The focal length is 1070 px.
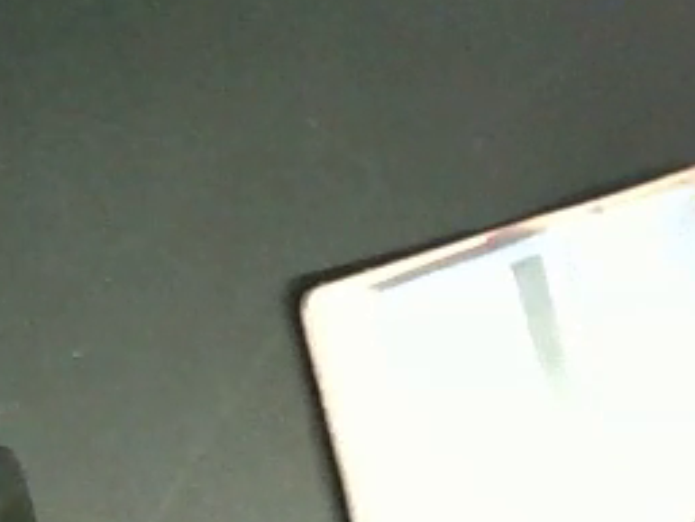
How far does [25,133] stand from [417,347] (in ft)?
0.335

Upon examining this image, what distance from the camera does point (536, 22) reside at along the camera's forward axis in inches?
11.75

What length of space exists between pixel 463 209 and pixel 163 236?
0.083 metres

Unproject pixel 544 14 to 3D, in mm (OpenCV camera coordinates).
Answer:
(57, -72, 301)

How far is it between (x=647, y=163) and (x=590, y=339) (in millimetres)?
63

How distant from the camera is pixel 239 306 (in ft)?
0.809

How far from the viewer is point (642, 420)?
1.005 feet

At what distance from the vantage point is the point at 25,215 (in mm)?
223

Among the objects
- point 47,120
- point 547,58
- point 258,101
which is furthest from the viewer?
point 547,58

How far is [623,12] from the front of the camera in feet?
1.046

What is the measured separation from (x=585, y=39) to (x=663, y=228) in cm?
6.3

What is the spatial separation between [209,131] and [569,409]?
12.3 cm

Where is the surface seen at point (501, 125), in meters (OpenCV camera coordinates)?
(0.043, -0.037, 0.290)

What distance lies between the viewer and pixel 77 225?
22.8 cm

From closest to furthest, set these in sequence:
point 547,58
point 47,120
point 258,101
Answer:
point 47,120
point 258,101
point 547,58

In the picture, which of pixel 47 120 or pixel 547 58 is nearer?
pixel 47 120

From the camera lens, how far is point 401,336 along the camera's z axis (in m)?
0.261

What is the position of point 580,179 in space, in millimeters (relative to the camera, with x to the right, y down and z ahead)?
(68, -24, 305)

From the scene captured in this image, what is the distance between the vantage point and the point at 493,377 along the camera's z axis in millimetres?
275

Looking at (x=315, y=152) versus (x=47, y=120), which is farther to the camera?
(x=315, y=152)

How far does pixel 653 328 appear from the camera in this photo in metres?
0.311
